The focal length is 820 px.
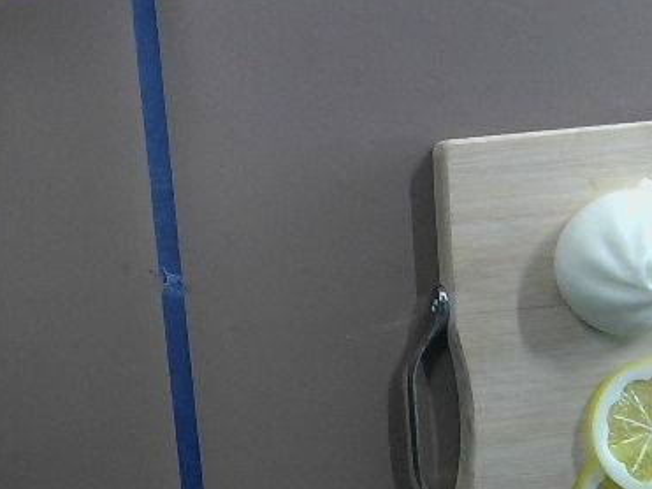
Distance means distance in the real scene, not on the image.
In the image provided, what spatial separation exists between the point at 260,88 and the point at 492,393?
6.40 inches

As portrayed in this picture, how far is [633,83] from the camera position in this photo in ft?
1.23

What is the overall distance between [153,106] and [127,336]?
3.89 inches

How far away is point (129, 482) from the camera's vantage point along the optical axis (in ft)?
1.14

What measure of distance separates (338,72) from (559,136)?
0.10 metres

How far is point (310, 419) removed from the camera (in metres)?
0.36

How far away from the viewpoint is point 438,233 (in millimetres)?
359

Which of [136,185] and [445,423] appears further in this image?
[445,423]

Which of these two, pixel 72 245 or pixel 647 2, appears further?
pixel 647 2

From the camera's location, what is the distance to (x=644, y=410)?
361 millimetres

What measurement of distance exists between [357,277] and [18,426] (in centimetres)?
16.1

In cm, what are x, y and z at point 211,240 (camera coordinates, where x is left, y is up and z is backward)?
(4.9, 0.2, -34.9)

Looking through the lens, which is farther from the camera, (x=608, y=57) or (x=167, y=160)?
(x=608, y=57)

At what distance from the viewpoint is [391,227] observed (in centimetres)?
36.1

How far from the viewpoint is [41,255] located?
0.34 meters

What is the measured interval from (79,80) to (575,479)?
27.2cm

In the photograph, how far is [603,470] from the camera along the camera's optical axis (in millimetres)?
358

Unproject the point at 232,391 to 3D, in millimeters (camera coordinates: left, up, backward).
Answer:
(41, -64, -353)

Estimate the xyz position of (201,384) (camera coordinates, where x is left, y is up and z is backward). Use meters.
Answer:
(0.054, -0.061, -0.351)

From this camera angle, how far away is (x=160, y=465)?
1.147 feet

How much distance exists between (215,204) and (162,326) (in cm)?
5.7
